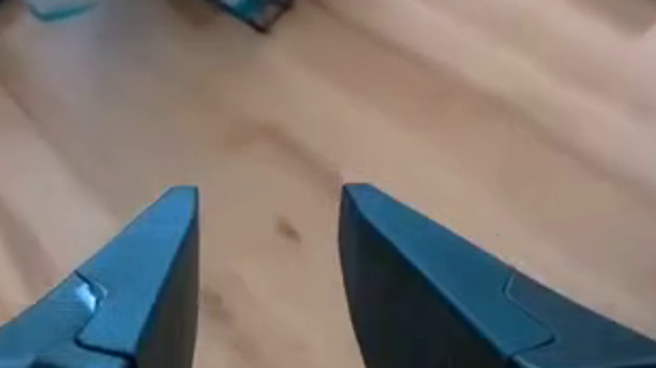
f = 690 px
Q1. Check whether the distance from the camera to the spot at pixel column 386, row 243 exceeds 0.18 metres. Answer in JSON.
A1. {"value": false}

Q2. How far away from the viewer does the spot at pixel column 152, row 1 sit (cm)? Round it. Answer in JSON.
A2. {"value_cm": 55}

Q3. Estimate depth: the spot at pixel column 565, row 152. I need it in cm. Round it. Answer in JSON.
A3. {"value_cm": 43}

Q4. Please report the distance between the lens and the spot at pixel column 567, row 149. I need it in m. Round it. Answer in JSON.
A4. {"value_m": 0.42}

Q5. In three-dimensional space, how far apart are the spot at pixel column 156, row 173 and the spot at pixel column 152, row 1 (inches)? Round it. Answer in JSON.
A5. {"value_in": 6}

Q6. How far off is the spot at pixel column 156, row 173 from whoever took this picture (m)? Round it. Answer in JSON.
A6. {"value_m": 0.48}

